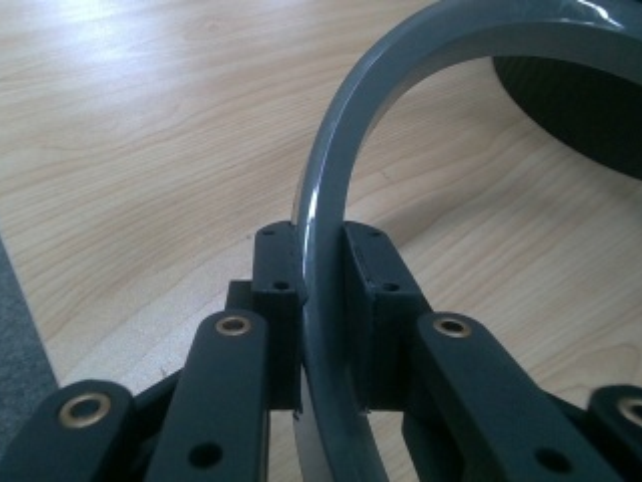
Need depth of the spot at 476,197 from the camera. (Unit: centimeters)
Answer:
around 25.2 centimeters
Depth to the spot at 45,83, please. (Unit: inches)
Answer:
around 9.3 inches
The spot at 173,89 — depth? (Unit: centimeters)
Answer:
around 25.5 centimeters
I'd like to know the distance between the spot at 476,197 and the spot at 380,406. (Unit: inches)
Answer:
around 7.6 inches
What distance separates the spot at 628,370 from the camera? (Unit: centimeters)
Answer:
around 20.8 centimeters
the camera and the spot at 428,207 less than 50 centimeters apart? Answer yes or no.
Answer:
yes
